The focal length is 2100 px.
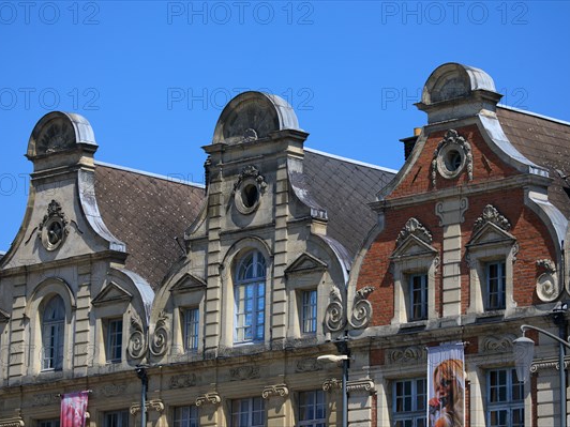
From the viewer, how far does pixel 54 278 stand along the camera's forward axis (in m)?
67.5

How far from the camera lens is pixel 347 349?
58981 millimetres

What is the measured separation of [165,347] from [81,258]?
4.74m

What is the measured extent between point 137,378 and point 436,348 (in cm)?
1165

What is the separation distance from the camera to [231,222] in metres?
63.1

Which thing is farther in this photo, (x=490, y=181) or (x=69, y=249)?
(x=69, y=249)

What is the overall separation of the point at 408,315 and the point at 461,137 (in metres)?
5.14

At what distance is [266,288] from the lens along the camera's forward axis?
61.8 m

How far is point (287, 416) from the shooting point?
2379 inches

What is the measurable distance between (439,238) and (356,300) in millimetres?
3293

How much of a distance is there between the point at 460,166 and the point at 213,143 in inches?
375

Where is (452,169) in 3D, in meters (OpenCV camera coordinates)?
(4.62, -1.21, 57.87)

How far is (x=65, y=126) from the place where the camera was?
68395mm

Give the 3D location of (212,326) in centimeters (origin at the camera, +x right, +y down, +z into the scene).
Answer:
(-216, 340, 6280)

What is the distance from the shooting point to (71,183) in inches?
2678

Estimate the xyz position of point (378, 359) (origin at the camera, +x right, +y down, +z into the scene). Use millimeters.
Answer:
(2608, 4053, 58392)

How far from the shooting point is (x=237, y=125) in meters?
63.7

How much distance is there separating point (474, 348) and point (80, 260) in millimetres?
15852

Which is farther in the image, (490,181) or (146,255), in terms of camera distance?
(146,255)

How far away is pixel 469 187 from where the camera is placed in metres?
57.0

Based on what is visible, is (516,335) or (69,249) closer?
(516,335)
